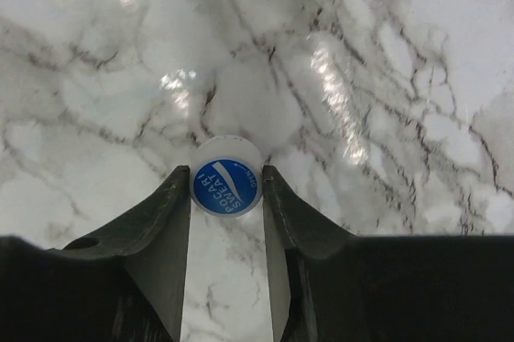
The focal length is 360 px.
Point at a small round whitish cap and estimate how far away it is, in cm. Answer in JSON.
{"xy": [226, 163], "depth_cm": 12.7}
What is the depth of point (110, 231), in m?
0.082
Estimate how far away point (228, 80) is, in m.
0.145
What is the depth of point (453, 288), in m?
0.031
